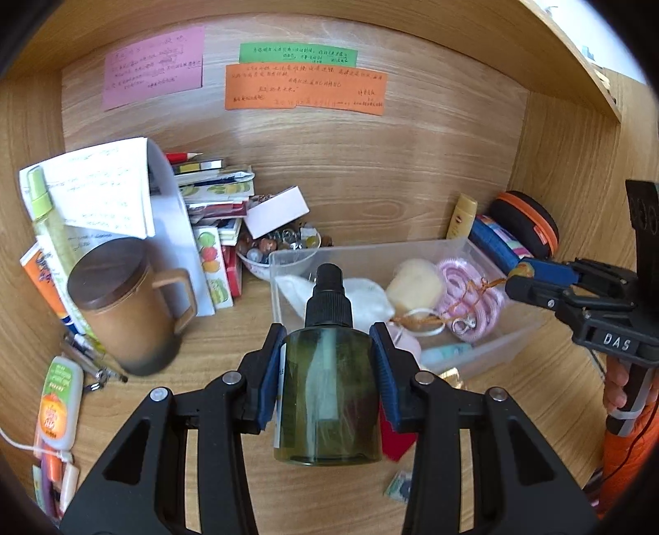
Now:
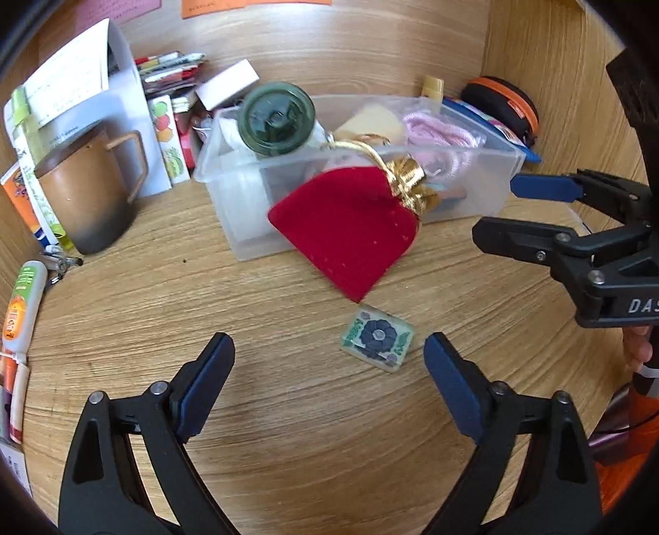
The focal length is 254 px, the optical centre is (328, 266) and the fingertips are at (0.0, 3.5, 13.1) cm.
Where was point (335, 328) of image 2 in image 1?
[379, 482]
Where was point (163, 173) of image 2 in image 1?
[208, 300]
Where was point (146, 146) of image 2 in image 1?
[192, 279]
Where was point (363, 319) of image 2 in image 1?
[401, 479]
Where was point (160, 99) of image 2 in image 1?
[206, 229]
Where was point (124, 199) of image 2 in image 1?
[171, 332]
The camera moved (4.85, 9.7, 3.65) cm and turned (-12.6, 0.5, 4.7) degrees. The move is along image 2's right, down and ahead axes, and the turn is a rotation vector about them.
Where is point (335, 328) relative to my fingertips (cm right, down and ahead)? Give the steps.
Same point in image 1: (379, 482)
Lens distortion: too large to triangulate
Estimated depth ≈ 14.2 cm
Right of the camera = (x - centre x) * depth / focal length = (335 - 328) * 14.2 / 254 = 0.4 cm
Down from the camera = (y - centre y) * depth / focal length = (328 - 266) * 14.2 / 254 = 3.5 cm
From the fingertips = (right, down, depth) - fingertips = (0.4, 3.5, 14.2) - (0.0, 3.5, 13.1) = (0.4, 0.0, 1.1) cm
Between the fingers? maybe
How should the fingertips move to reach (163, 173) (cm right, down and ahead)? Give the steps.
Same point in image 1: (208, 300)
Lens distortion: too large to triangulate
Estimated depth ≈ 22.7 cm
Right of the camera ≈ -18.6 cm
Down from the camera ≈ -10.5 cm
From the fingertips = (right, down, depth) - fingertips = (-18.6, -10.5, 22.7) - (0.0, 3.5, 13.1) = (-18.6, -14.0, 9.6) cm
Between the fingers? no
